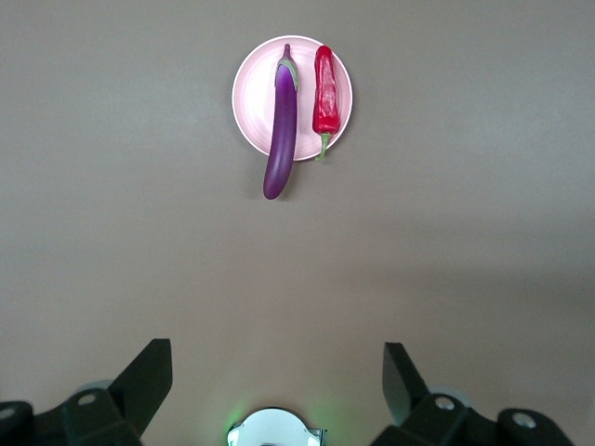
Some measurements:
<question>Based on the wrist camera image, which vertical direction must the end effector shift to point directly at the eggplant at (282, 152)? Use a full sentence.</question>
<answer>Judging by the wrist camera, the tool tip reaches alignment with the eggplant by moving up.</answer>
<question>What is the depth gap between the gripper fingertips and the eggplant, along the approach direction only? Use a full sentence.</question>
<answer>The forward offset of the eggplant from the gripper's fingertips along the tool axis is 41.1 cm.</answer>
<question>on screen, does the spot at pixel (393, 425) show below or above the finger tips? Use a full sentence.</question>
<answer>In the image, the spot at pixel (393, 425) is below the finger tips.</answer>
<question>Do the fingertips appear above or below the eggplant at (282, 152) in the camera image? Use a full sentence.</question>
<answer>The fingertips appear below the eggplant at (282, 152) in the camera image.</answer>
